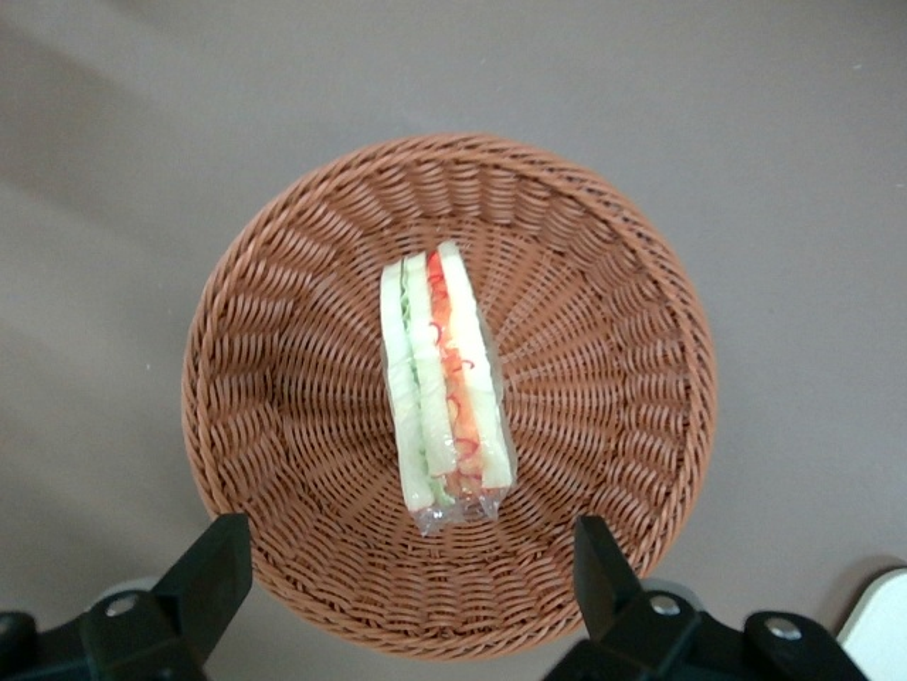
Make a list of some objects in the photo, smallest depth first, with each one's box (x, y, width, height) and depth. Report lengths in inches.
- wrapped sandwich: [380, 241, 136, 294], 9.1 in
- brown wicker basket: [183, 135, 533, 525], 13.3 in

